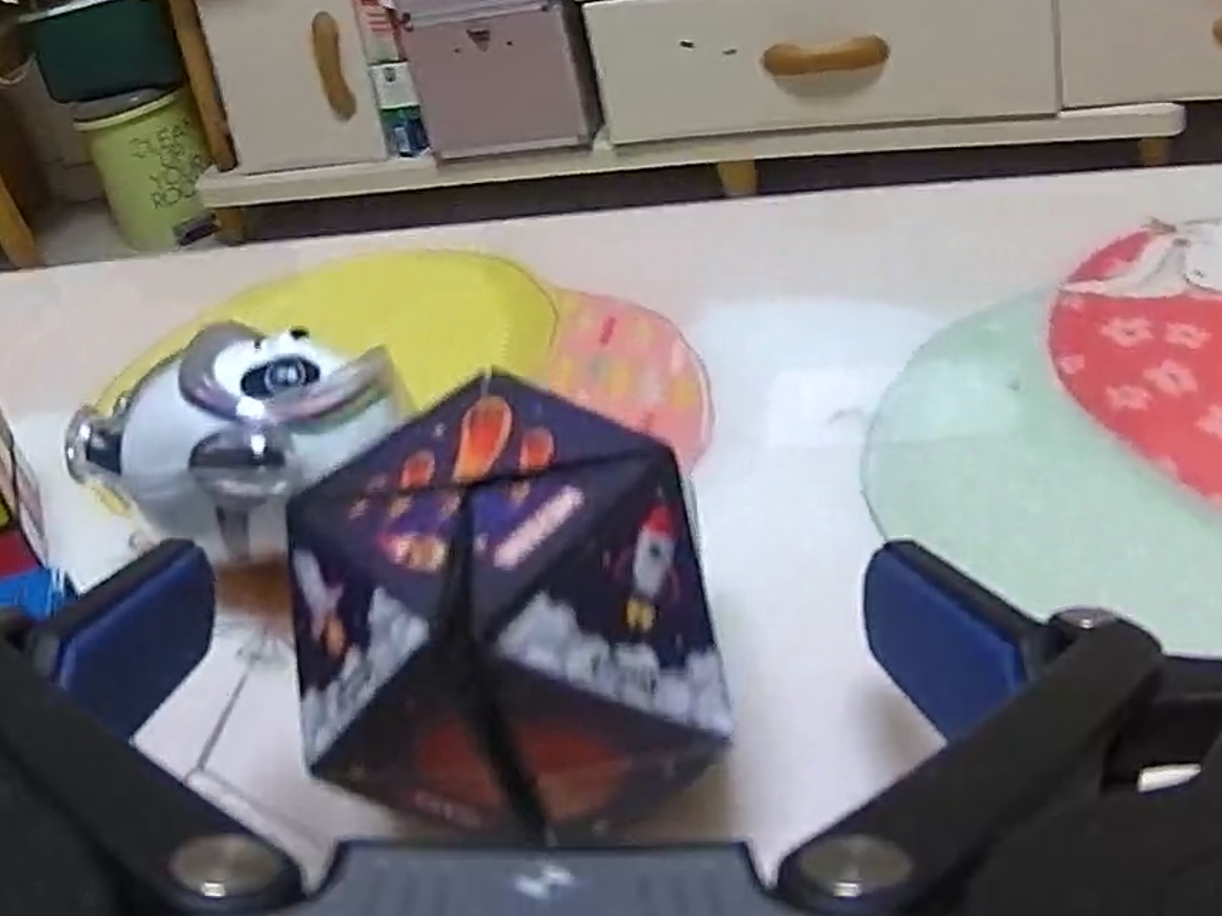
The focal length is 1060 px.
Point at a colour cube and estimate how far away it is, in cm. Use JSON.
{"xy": [505, 639], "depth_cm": 10.4}
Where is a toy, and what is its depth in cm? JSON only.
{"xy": [235, 420], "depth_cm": 18.2}
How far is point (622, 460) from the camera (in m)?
0.120
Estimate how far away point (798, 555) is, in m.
0.184
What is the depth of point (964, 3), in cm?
103.0
